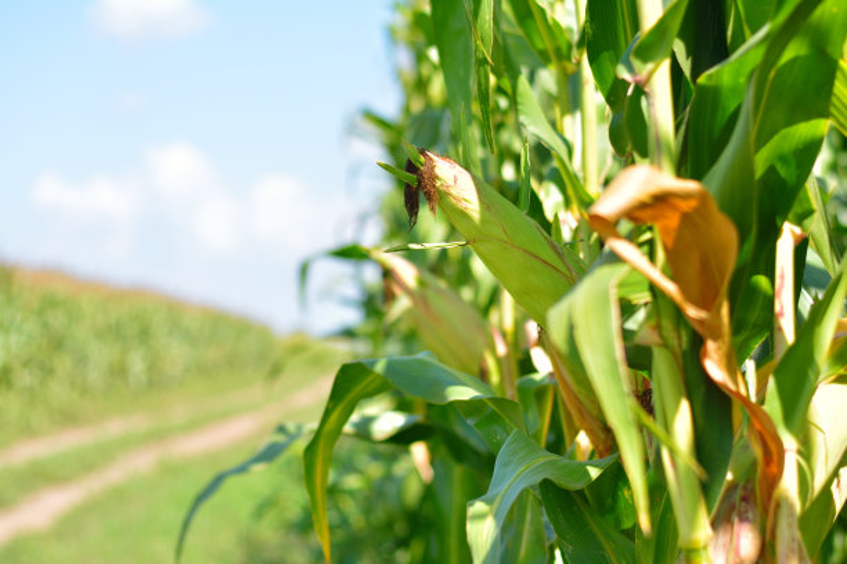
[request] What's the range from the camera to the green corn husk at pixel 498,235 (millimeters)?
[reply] 1247 mm.
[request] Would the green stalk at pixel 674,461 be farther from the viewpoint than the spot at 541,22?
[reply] No.
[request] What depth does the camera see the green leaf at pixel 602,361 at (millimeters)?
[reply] 981 mm.
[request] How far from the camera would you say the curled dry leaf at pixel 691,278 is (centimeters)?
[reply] 111.7 cm.
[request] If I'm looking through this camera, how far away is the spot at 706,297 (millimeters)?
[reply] 1125 mm.
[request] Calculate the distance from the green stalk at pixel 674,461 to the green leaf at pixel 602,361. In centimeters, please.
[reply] 19.5 cm.
